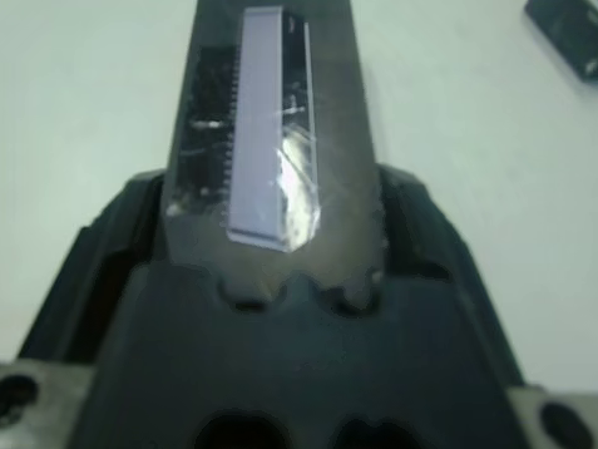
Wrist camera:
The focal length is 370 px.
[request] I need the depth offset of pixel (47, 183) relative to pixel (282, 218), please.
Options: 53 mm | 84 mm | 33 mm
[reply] 53 mm
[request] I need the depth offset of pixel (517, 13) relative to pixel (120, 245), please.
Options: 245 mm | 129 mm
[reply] 129 mm
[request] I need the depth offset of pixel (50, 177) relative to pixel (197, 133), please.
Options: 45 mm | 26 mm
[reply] 45 mm
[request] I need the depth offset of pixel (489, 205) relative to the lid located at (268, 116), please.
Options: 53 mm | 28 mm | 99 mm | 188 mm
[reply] 53 mm
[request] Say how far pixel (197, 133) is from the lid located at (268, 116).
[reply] 21 mm
